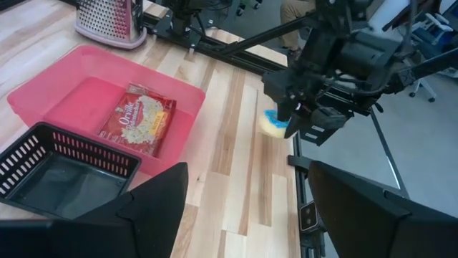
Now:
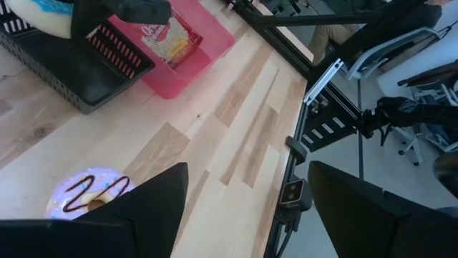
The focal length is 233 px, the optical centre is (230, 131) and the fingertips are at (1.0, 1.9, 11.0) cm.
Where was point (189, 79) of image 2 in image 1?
[179, 151]
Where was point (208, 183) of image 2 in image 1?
[228, 240]
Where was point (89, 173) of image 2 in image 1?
out of view
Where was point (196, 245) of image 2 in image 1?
out of view
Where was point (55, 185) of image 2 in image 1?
out of view
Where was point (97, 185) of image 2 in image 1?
out of view
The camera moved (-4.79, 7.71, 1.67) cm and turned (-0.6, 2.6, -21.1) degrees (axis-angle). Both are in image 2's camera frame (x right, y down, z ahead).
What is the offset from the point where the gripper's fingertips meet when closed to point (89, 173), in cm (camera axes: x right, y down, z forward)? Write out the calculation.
Match in image 1: out of view, so can't triangulate
Estimated depth ≈ 23.7 cm
Right of the camera ≈ -14.6 cm
Down from the camera ≈ 4.3 cm
From the fingertips = (right, down, depth) − fingertips = (-14.6, 4.3, 23.7) − (1.0, 1.9, 11.0) = (-15.6, 2.4, 12.7) cm
Between the fingers? no
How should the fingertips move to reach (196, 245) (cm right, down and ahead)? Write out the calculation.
Match in image 1: out of view, so can't triangulate
Estimated depth ≈ 29.5 cm
Right of the camera = (x − centre x) × depth / focal length = (196 − 230) × 29.5 / 233 = -4.3 cm
Down from the camera = (y − centre y) × depth / focal length = (245 − 131) × 29.5 / 233 = 14.4 cm
From the fingertips = (right, down, depth) − fingertips = (-4.3, 14.4, 29.5) − (1.0, 1.9, 11.0) = (-5.3, 12.5, 18.5) cm
Between the fingers? no
